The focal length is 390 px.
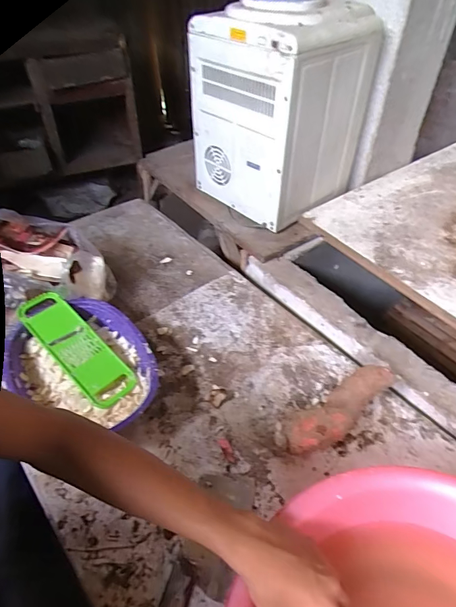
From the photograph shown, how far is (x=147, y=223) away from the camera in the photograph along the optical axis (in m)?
1.05

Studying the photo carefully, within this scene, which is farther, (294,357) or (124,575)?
(294,357)

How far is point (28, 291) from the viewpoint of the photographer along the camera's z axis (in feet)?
2.37

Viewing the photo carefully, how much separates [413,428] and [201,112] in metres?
0.81

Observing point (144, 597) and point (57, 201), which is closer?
point (144, 597)

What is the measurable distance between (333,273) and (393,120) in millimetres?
446

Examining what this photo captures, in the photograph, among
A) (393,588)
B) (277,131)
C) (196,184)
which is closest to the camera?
(393,588)

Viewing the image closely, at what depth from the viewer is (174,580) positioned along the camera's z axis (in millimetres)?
477

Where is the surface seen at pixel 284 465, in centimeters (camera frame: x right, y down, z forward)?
(8.6, 24.7, 59.5)

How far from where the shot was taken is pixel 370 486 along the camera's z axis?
47.0cm

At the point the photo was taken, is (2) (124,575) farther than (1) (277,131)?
No

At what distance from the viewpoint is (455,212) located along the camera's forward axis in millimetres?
999

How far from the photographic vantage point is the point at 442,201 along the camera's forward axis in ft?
3.40

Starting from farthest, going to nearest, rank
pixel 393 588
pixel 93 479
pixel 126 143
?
pixel 126 143 → pixel 393 588 → pixel 93 479

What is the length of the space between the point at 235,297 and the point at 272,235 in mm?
207

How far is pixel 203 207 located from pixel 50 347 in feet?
1.85

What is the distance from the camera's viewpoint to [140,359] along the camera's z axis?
68.1 cm

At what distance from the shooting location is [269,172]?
2.863ft

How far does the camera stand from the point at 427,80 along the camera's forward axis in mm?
1009

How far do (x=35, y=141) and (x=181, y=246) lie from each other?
134.5 centimetres

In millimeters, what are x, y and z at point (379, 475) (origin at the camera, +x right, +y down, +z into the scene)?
(182, 206, 469)

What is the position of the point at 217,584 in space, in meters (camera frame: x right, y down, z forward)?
(-0.013, 0.345, 0.479)

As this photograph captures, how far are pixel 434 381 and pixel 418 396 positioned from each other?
0.04 meters
